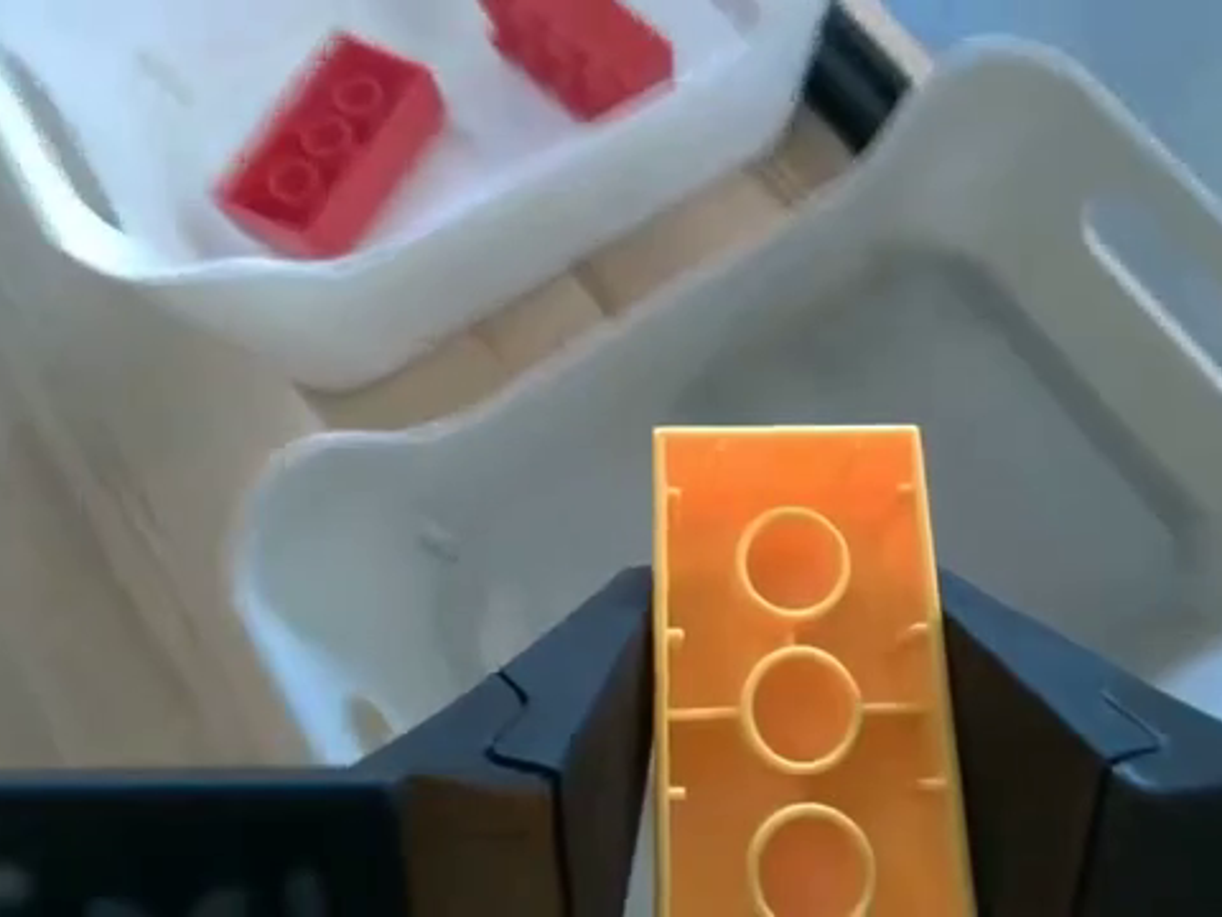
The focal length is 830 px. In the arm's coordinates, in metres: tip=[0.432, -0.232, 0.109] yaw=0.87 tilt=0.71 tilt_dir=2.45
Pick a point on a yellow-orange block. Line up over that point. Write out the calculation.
Yellow-orange block: pixel (798, 668)
Spot straight below the gripper: (787, 601)
Gap right in the picture ~ 0.000 m
Gap up in the picture ~ -0.011 m
Picture right, in the arm's axes = (cos(yaw), sin(yaw)) = (cos(0.87), sin(0.87)) = (0.645, 0.764)
Picture up, in the arm's axes = (-sin(yaw), cos(yaw)) = (-0.764, 0.645)
Move = gap right * picture right + gap up * picture up = 0.000 * (0.645, 0.764) + (-0.011) * (-0.764, 0.645) = (0.008, -0.007) m
Goal = tip + move = (0.432, -0.232) + (0.008, -0.007) = (0.440, -0.239) m
Distance to move = sqrt(0.008**2 + (-0.007)**2) = 0.011 m
Lined up already (within 0.02 m)? 0.011 < 0.02, so yes
